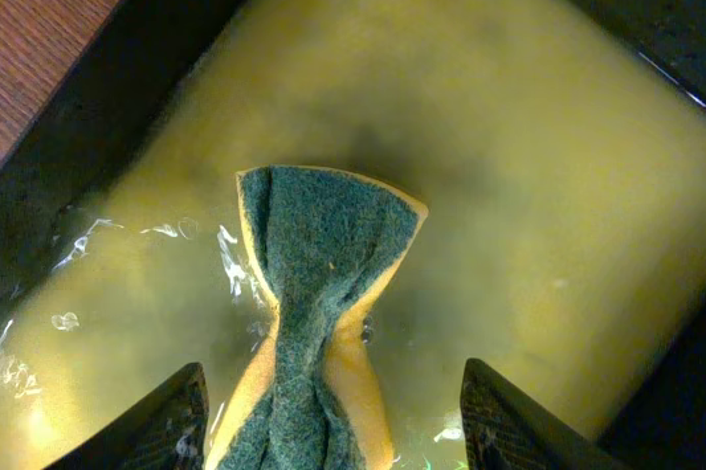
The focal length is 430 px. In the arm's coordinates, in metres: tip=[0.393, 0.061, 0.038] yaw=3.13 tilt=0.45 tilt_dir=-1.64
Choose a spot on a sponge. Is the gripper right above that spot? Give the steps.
Sponge: pixel (331, 224)
Going straight down, the gripper lands at: (331, 337)
Error right in the picture ≈ 0.000 m
Error up in the picture ≈ 0.035 m
Picture right, in the arm's axes = (cos(yaw), sin(yaw)) = (cos(3.13), sin(3.13)) = (-1.000, 0.012)
Picture up, in the arm's axes = (-sin(yaw), cos(yaw)) = (-0.012, -1.000)
Move = error right * picture right + error up * picture up = 0.000 * (-1.000, 0.012) + 0.035 * (-0.012, -1.000) = (0.000, -0.035) m
Target = tip + move = (0.393, 0.061) + (0.000, -0.035) = (0.393, 0.026) m
Length of the move = sqrt(0.000^2 + (-0.035)^2) = 0.035 m
Lined up (within 0.02 m)? 0.035 >= 0.02, so no
